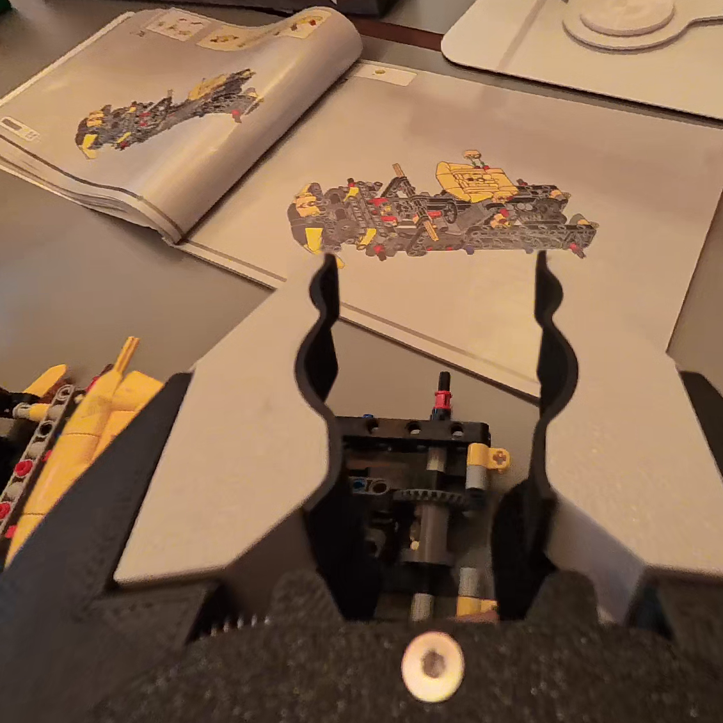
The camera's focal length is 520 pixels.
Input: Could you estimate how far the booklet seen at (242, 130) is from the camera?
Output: 311 mm
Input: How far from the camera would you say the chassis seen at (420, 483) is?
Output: 189 mm
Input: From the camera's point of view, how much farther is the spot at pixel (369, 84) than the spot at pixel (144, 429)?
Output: 249 mm
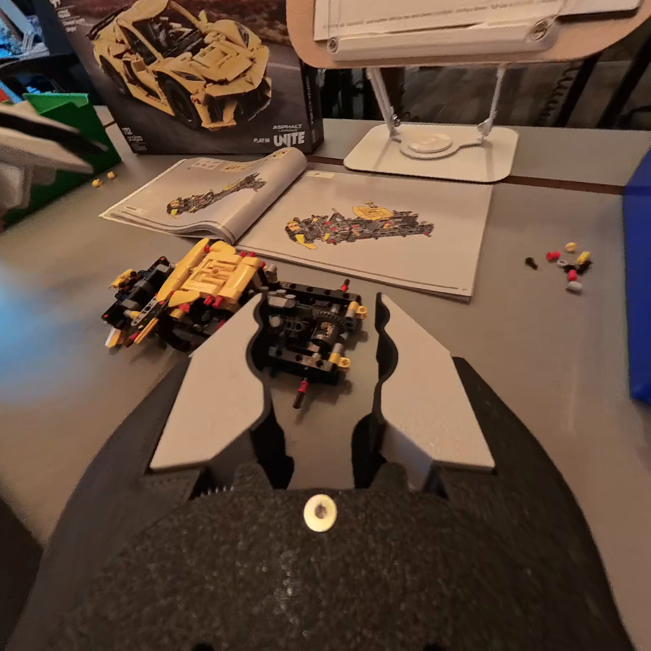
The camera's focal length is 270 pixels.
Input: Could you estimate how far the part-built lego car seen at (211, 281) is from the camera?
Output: 197 mm
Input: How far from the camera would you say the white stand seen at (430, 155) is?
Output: 388 mm
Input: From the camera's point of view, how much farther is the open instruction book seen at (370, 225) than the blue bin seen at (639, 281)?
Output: 109 mm
